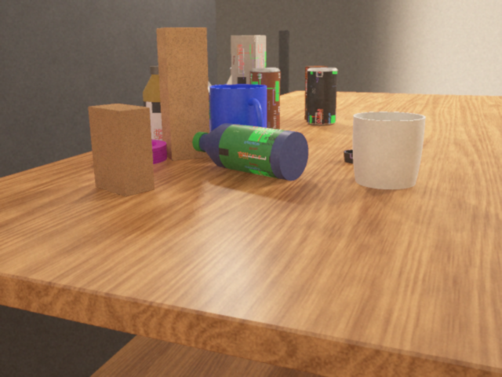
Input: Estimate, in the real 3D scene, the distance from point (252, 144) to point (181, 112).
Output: approx. 16.9 centimetres
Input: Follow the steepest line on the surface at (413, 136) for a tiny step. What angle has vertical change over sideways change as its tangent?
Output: approx. 89°
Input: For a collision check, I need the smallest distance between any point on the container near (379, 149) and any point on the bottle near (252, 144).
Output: approx. 6.0 centimetres
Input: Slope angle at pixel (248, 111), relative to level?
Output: approx. 90°
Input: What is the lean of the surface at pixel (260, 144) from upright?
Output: approx. 29°
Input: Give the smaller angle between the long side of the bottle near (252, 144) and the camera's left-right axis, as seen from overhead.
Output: approx. 41°
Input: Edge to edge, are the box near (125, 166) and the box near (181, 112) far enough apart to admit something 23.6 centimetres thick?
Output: no
